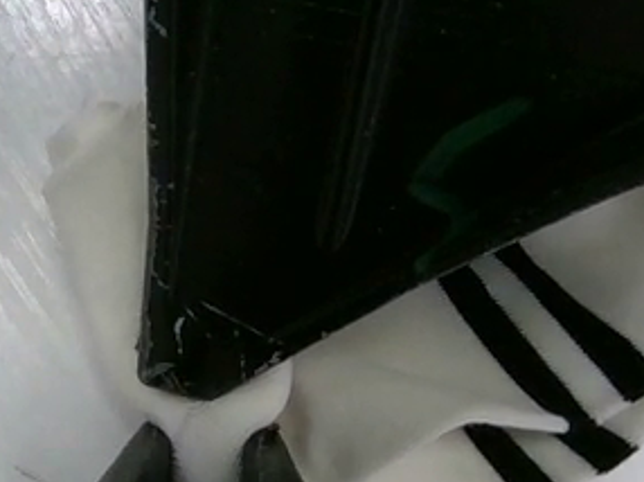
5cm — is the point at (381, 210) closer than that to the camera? No.
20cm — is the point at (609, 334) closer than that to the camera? Yes.
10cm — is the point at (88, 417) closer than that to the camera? No.
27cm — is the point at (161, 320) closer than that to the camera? Yes.
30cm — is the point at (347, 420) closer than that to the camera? Yes.
